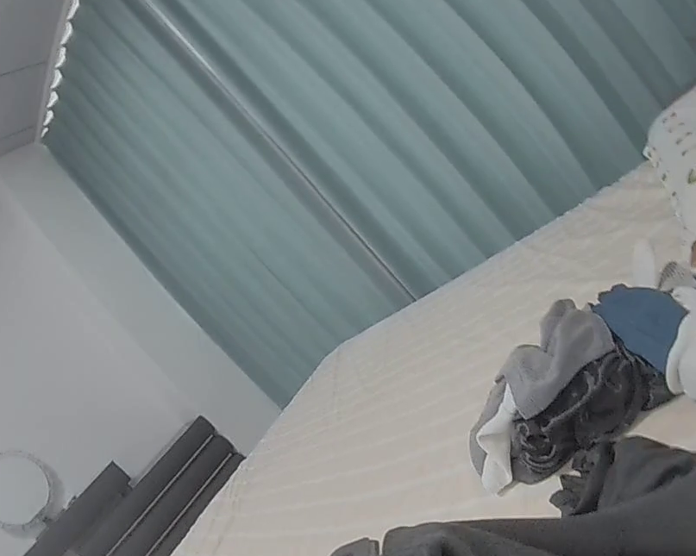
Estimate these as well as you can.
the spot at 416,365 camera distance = 1.189 meters.
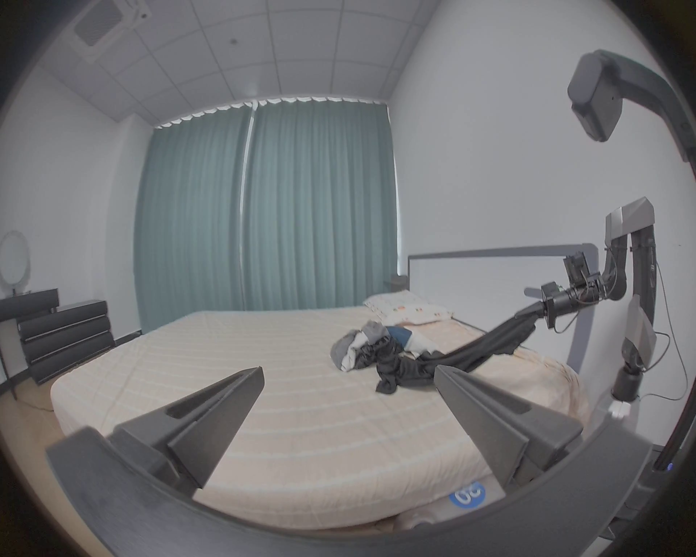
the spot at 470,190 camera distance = 0.905 meters.
